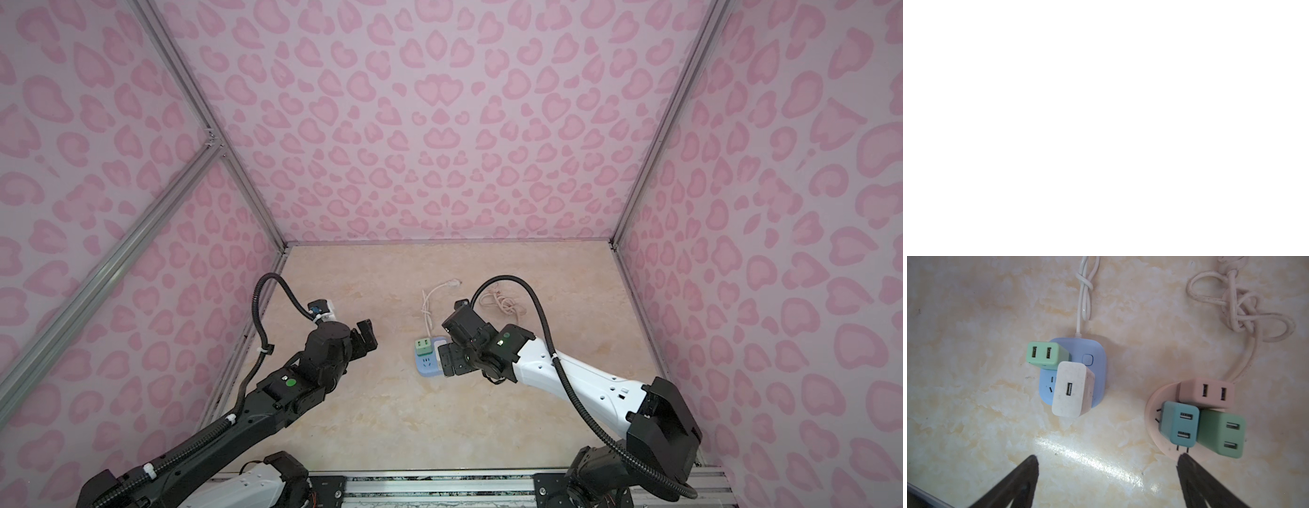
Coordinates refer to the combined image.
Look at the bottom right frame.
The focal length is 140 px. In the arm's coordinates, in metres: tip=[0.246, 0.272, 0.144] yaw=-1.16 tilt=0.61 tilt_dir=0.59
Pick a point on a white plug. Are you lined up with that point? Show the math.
White plug: at (1073, 390)
Spot straight below the gripper: (1115, 428)
Offset right in the image ≈ -0.040 m
Offset up in the image ≈ 0.049 m
Image right, in the arm's axes = (cos(yaw), sin(yaw)) = (cos(-1.16), sin(-1.16)) = (0.399, -0.917)
Image up, in the arm's axes = (-sin(yaw), cos(yaw)) = (0.917, 0.399)
Move = offset right × image right + offset up × image up = -0.040 × (0.399, -0.917) + 0.049 × (0.917, 0.399) = (0.029, 0.056) m
Goal = tip + move = (0.246, 0.272) + (0.029, 0.056) = (0.275, 0.328) m
Length of the move = √(0.029² + 0.056²) = 0.063 m
Lined up (within 0.02 m)? 0.063 ≥ 0.02, so no
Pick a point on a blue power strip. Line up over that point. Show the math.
Blue power strip: at (1100, 358)
Spot straight below the gripper: (1115, 428)
Offset right in the image ≈ -0.019 m
Offset up in the image ≈ 0.097 m
Image right, in the arm's axes = (cos(yaw), sin(yaw)) = (cos(-1.16), sin(-1.16)) = (0.399, -0.917)
Image up, in the arm's axes = (-sin(yaw), cos(yaw)) = (0.917, 0.399)
Move = offset right × image right + offset up × image up = -0.019 × (0.399, -0.917) + 0.097 × (0.917, 0.399) = (0.081, 0.056) m
Goal = tip + move = (0.246, 0.272) + (0.081, 0.056) = (0.327, 0.328) m
Length of the move = √(0.081² + 0.056²) = 0.098 m
Lined up before the move (within 0.02 m)? 0.098 ≥ 0.02, so no
